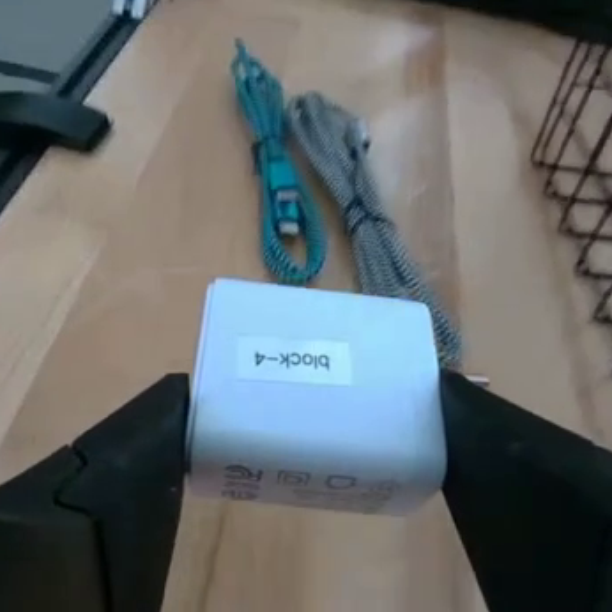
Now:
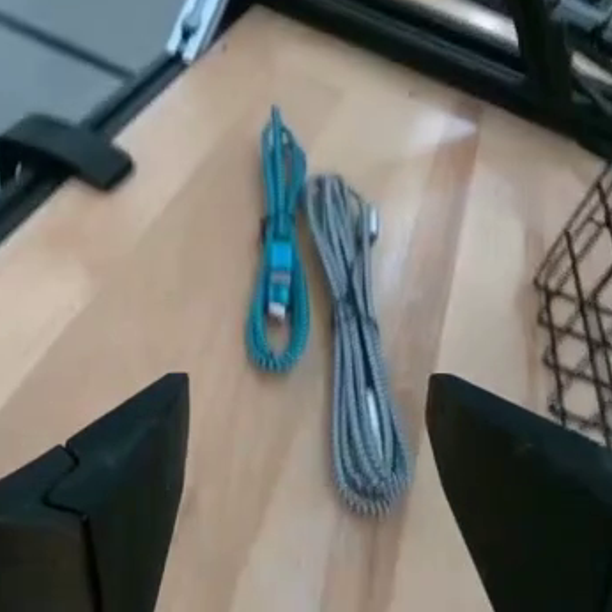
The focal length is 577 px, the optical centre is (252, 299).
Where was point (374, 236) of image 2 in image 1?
[366, 143]
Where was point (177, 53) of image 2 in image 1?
[125, 12]
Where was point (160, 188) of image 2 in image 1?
[142, 139]
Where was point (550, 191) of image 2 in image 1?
[525, 76]
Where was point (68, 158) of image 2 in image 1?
[43, 124]
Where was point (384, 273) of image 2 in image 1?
[384, 176]
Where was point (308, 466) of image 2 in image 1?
hidden
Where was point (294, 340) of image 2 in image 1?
[313, 252]
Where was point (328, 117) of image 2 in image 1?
[291, 45]
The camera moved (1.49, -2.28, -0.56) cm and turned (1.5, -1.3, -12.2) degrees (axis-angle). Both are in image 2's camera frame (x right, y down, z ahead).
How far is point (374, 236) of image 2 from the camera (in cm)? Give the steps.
In image 1: (366, 143)
Lens distortion: small
Corrected for the turn = (366, 143) rotated by (-1.5, 1.3, 12.2) degrees = (408, 187)
Parallax in y = 187 - 236 = -49 px
Pixels from centre = 187 - 299 = -112 px
Depth = (focal length × move down - pixels from centre × move ahead) / parallax = (577 × (-2.28) - (-112) × (-0.56)) / (-49) = (-1315.56 - 62.72) / (-49) = -1378.28 / (-49) = 28.1 cm
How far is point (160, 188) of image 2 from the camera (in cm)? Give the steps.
In image 1: (142, 139)
Lens distortion: small
Corrected for the turn = (142, 139) rotated by (-1.5, 1.3, 12.2) degrees = (190, 138)
Parallax in y = 138 - 188 = -50 px
Pixels from centre = 138 - 299 = -161 px
Depth = (focal length × move down - pixels from centre × move ahead) / parallax = (577 × (-2.28) - (-161) × (-0.56)) / (-50) = (-1315.56 - 90.16) / (-50) = -1405.72 / (-50) = 28.1 cm
